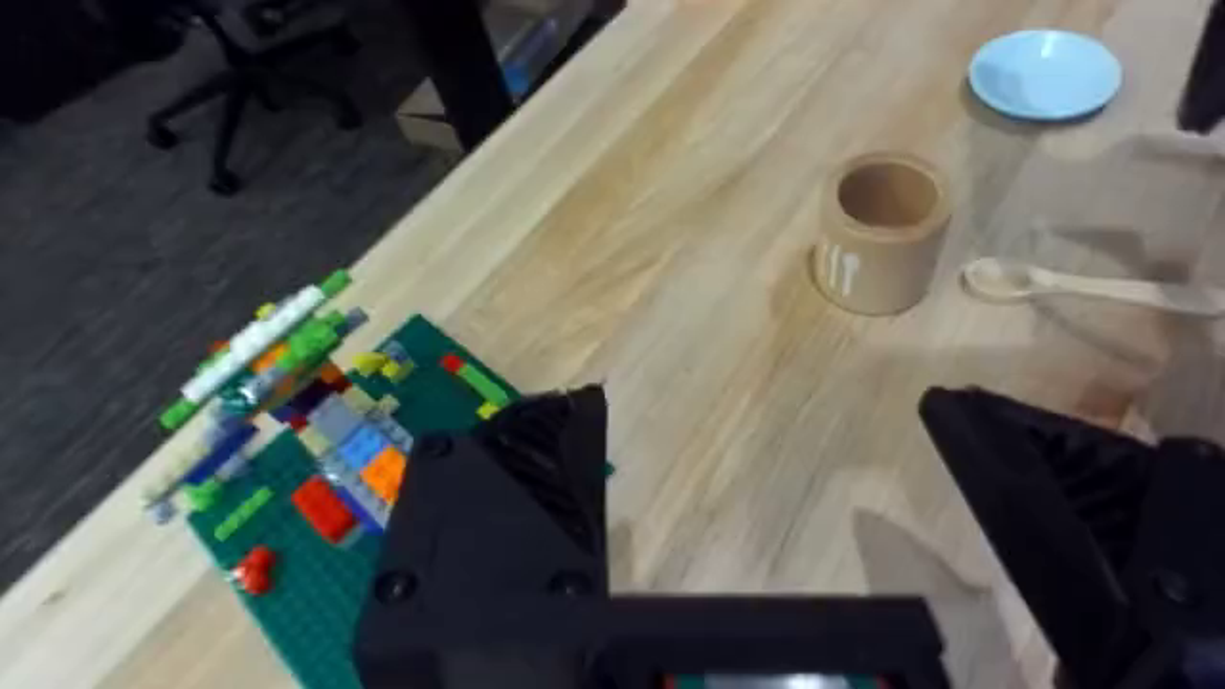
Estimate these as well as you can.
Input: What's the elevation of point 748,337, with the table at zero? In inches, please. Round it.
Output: 0 inches.
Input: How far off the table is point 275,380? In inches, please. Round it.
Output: 4 inches.
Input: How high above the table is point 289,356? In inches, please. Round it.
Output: 4 inches.
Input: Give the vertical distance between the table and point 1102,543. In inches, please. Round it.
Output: 7 inches.
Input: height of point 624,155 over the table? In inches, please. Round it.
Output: 0 inches.
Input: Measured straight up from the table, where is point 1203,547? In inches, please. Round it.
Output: 7 inches.
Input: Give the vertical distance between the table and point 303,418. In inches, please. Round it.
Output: 3 inches.
